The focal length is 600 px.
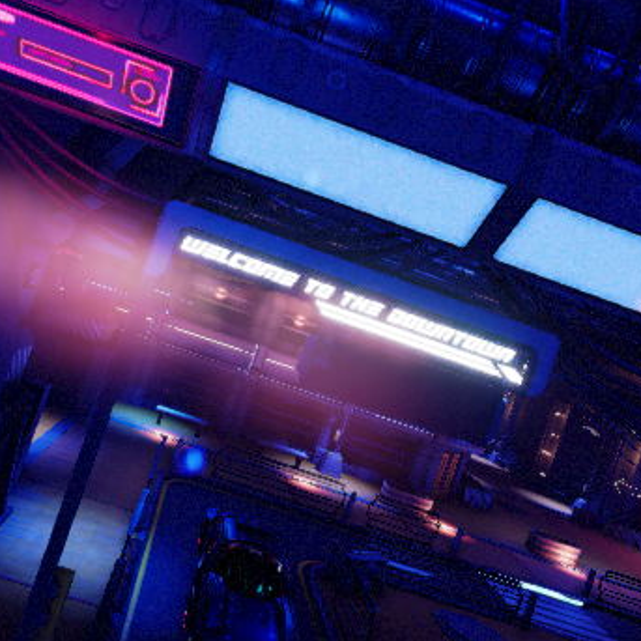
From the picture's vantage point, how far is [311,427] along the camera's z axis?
3035 cm

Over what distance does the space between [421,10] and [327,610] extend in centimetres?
1311

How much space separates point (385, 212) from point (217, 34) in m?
3.81

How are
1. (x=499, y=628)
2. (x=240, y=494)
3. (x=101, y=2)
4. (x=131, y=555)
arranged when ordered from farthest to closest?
1. (x=240, y=494)
2. (x=499, y=628)
3. (x=131, y=555)
4. (x=101, y=2)

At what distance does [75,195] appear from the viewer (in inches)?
476

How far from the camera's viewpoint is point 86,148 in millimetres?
12082

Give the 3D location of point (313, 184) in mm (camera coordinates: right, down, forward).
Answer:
(-162, -2251, 9746)

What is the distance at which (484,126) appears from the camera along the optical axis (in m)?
9.22

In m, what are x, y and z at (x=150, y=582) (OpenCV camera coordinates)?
(-3.84, 5.80, 13.21)

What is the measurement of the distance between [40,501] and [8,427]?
3.08 meters

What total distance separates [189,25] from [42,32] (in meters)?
2.22

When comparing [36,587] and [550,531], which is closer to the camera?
[36,587]

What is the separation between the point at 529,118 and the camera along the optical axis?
9.82 metres

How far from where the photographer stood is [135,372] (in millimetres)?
28274

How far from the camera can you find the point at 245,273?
7.36m

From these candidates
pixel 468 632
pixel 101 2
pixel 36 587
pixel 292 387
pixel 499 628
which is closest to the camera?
pixel 36 587

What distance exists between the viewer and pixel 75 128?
1139 centimetres

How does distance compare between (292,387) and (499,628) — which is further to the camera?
(292,387)

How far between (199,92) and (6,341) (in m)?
5.52

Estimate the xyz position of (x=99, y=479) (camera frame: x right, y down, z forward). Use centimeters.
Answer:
(-663, 471, 1743)

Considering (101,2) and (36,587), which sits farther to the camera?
(101,2)

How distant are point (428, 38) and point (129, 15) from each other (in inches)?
177

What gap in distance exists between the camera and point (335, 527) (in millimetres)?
21986
